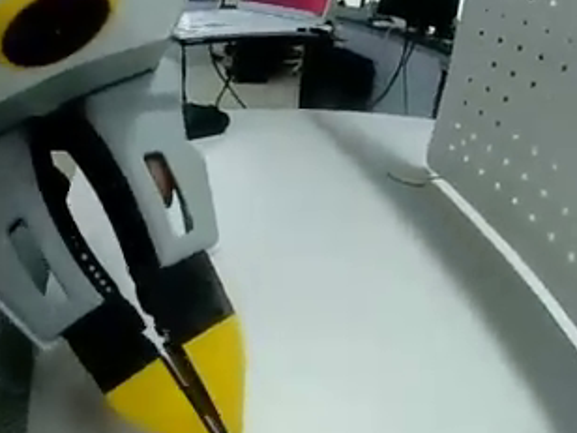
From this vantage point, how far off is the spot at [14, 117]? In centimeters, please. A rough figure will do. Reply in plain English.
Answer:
8 cm or so.
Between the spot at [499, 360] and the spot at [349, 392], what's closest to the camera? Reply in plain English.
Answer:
the spot at [349, 392]
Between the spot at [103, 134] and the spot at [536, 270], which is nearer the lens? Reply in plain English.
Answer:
The closer one is the spot at [103, 134].
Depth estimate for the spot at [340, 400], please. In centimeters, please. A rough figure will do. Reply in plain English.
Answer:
About 19 cm from the camera.
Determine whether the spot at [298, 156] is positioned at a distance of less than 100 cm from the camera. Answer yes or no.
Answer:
yes
